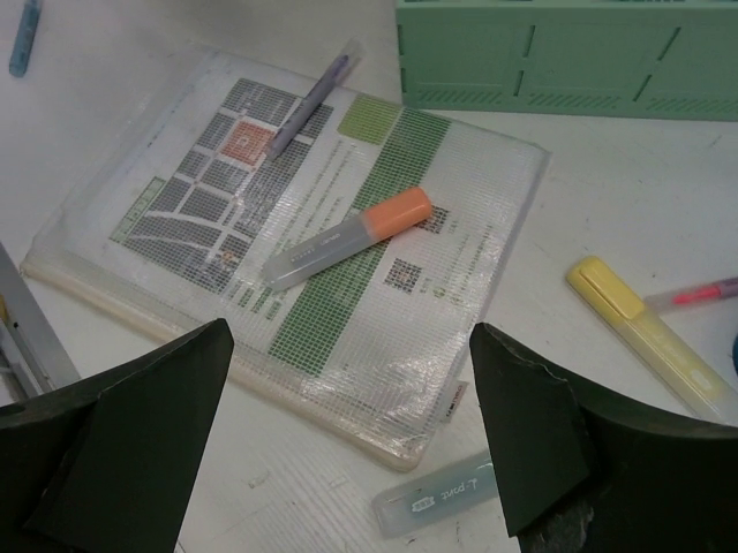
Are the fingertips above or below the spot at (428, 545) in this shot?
above
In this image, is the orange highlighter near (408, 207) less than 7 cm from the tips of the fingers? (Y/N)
N
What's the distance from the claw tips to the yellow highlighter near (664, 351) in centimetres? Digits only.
20.7
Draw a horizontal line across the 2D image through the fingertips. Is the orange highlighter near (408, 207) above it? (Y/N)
Y
